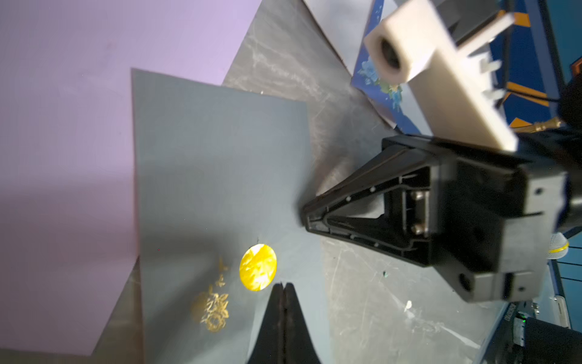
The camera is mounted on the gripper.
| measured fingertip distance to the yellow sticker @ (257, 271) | 3.2 cm |
